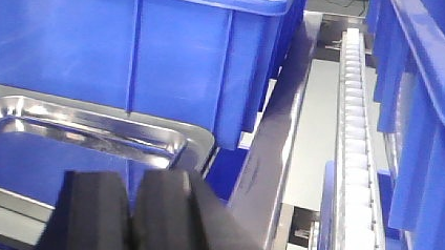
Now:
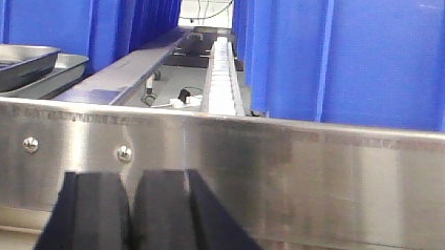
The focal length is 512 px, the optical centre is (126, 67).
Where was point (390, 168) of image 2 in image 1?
out of view
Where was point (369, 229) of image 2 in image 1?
out of view
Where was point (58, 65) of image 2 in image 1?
[182, 139]
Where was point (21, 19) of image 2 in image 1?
[146, 86]
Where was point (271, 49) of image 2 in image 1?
out of view
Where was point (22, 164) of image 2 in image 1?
out of view
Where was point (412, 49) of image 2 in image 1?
out of view
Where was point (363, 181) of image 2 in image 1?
out of view
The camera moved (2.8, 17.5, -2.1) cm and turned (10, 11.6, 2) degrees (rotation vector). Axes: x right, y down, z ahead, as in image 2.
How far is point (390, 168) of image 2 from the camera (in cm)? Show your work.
In image 1: out of view, so can't triangulate
Estimated depth ≈ 26.9 cm
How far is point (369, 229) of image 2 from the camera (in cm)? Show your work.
In image 1: out of view, so can't triangulate
Estimated depth ≈ 27.5 cm
